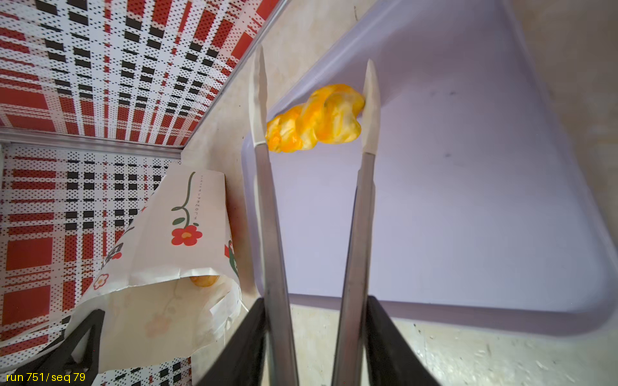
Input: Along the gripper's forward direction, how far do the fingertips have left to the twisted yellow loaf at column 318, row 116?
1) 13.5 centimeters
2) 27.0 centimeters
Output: 1)
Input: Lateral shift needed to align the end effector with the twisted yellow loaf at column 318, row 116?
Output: right by 0.7 centimeters
